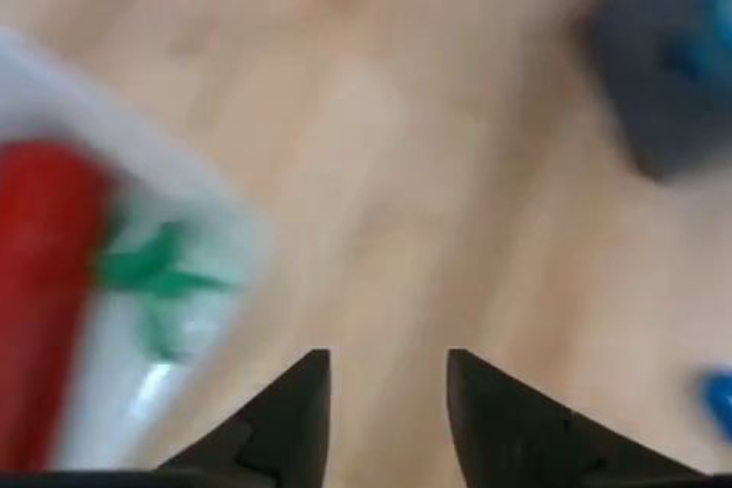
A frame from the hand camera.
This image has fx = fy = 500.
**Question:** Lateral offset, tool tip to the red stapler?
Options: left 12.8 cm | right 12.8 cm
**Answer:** left 12.8 cm

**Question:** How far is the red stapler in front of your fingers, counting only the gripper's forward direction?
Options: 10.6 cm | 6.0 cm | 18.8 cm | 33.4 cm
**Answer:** 6.0 cm

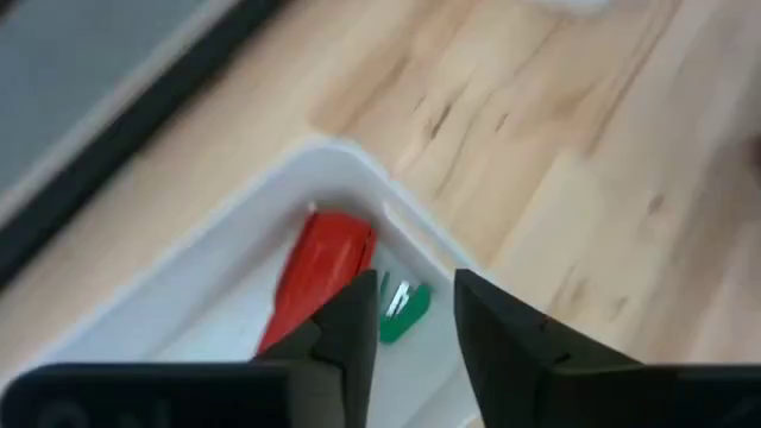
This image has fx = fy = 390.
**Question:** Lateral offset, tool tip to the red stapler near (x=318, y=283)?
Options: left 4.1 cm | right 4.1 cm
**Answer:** left 4.1 cm

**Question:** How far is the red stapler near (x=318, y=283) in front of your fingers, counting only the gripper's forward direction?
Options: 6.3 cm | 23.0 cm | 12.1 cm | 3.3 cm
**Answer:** 6.3 cm

